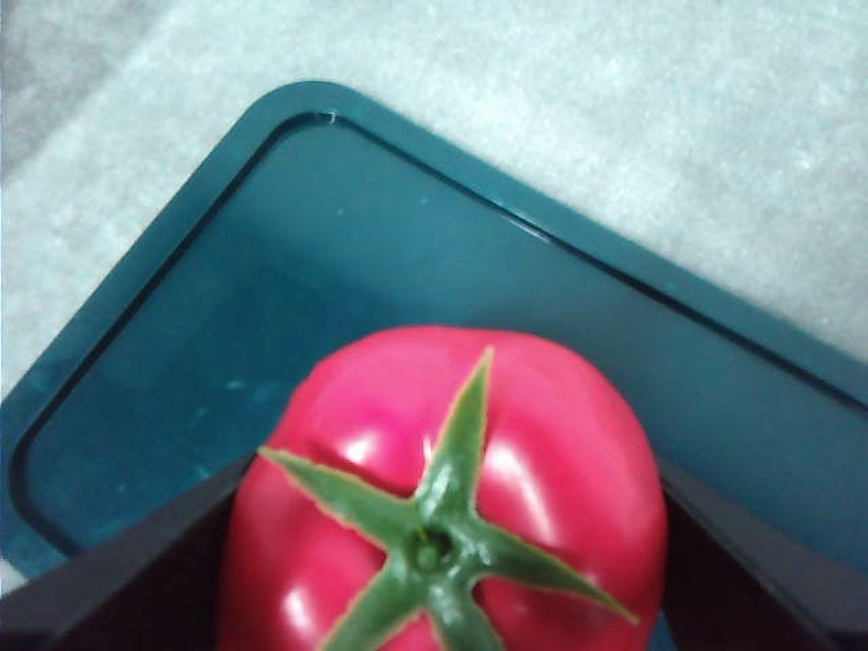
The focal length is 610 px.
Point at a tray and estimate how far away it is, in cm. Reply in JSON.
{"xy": [205, 339], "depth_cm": 17.6}
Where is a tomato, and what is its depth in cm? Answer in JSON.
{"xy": [543, 448], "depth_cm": 9.0}
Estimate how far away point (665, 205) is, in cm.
18.3
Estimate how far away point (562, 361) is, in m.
0.101
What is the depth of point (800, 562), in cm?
8.0
